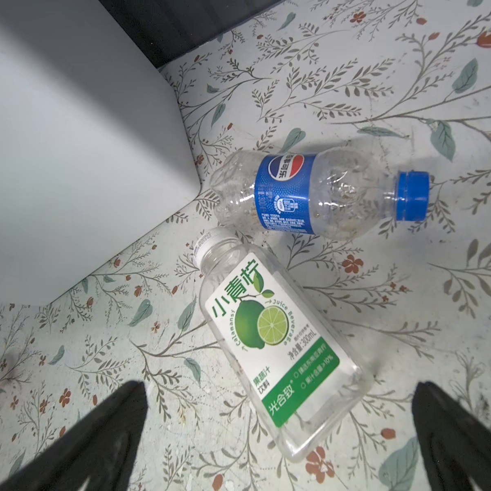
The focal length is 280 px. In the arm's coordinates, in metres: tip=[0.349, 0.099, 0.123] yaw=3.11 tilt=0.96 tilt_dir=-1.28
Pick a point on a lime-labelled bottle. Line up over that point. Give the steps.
Lime-labelled bottle: at (303, 375)
Spot straight below the gripper: (327, 386)
Error right in the image ~ -0.013 m
Error up in the image ~ 0.006 m
Image right, in the arm's axes = (cos(yaw), sin(yaw)) = (cos(3.11), sin(3.11)) = (-1.000, 0.032)
Image up, in the arm's axes = (-sin(yaw), cos(yaw)) = (-0.032, -1.000)
Move = error right * image right + error up * image up = -0.013 * (-1.000, 0.032) + 0.006 * (-0.032, -1.000) = (0.013, -0.006) m
New position = tip + move = (0.349, 0.099) + (0.013, -0.006) = (0.362, 0.093) m
Distance to move = sqrt(0.013**2 + (-0.006)**2) = 0.014 m
Lined up before the move (within 0.02 m)? 0.014 < 0.02, so yes
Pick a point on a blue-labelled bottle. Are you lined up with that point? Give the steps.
Blue-labelled bottle: at (328, 193)
Spot straight below the gripper: (327, 386)
Error right in the image ~ 0.013 m
Error up in the image ~ 0.104 m
Image right, in the arm's axes = (cos(yaw), sin(yaw)) = (cos(3.11), sin(3.11)) = (-1.000, 0.032)
Image up, in the arm's axes = (-sin(yaw), cos(yaw)) = (-0.032, -1.000)
Move = error right * image right + error up * image up = 0.013 * (-1.000, 0.032) + 0.104 * (-0.032, -1.000) = (-0.016, -0.104) m
New position = tip + move = (0.349, 0.099) + (-0.016, -0.104) = (0.333, -0.005) m
Distance to move = sqrt((-0.016)**2 + (-0.104)**2) = 0.105 m
Lined up (within 0.02 m)? 0.105 >= 0.02, so no
